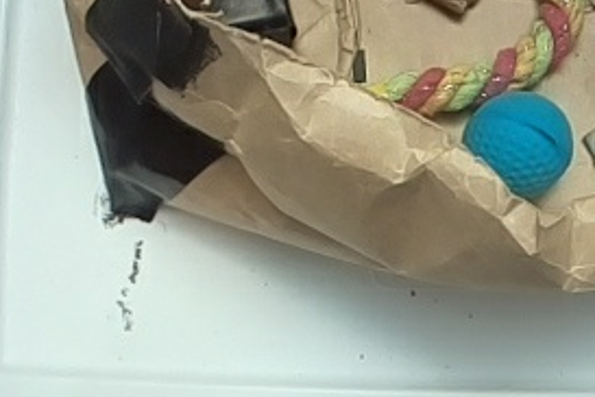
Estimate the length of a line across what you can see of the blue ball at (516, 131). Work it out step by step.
True span ≈ 4.0 cm
Endpoints: (486, 102), (563, 176)
Apparent span = √((563 - 486)² + (176 - 102)²) = 107 px
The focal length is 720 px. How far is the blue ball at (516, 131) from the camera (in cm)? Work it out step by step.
Distance from the camera = focal length · true span / apparent span = 720 · 4.0 / 107 = 26.9 cm
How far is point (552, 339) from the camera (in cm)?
27.8
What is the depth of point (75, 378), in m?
0.283
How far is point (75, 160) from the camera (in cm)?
29.1
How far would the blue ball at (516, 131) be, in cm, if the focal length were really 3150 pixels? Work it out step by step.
Distance from the camera = focal length · true span / apparent span = 3150 · 4.0 / 107 = 117.8 cm
